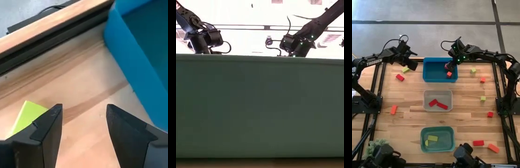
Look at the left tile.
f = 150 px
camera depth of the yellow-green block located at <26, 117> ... 17 cm
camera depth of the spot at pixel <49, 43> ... 19 cm
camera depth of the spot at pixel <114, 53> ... 21 cm
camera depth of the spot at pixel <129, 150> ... 7 cm
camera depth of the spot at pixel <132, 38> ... 15 cm
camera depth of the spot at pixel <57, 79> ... 20 cm
